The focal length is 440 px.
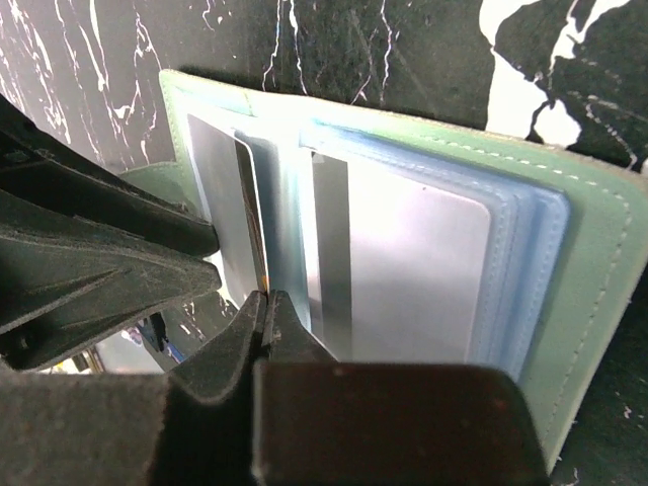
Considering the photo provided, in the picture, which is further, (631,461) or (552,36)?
(631,461)

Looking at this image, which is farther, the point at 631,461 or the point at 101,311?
the point at 101,311

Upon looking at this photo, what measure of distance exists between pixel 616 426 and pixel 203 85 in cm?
14.8

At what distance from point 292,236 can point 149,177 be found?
0.10 meters

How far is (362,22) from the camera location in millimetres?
98

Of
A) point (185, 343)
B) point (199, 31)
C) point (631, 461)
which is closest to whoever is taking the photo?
point (631, 461)

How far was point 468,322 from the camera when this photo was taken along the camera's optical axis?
0.10m

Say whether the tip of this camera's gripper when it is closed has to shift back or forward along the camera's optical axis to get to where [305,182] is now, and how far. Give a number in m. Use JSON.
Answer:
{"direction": "back", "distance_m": 0.026}

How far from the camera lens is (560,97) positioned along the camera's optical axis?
0.08 m

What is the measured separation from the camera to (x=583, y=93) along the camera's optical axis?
0.07m

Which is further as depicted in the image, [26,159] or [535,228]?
[26,159]

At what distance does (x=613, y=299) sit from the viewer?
7.8 cm

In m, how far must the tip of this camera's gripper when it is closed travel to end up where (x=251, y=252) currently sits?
0.02

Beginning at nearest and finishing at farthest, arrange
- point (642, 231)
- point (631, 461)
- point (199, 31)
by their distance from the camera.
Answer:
point (642, 231)
point (631, 461)
point (199, 31)

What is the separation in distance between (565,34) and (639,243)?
35mm

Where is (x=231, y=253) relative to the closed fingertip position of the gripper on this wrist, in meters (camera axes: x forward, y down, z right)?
(0.030, -0.015, -0.019)

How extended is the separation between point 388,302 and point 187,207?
11.6cm

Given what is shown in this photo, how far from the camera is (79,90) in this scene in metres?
0.25

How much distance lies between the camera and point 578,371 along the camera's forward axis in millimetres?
87

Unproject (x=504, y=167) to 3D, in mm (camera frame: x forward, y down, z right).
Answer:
(85, -14, 34)

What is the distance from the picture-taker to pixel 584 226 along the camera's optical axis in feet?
0.25

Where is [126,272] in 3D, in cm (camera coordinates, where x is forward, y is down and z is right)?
(14.9, 1.0, -7.0)

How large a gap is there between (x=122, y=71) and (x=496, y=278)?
187 millimetres

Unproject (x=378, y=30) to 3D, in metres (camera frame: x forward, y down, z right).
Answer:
(0.097, -0.046, 0.012)

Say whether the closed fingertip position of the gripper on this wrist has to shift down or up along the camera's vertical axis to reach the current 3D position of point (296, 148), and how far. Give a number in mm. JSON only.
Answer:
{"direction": "up", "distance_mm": 45}

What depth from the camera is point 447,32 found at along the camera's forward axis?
87 millimetres
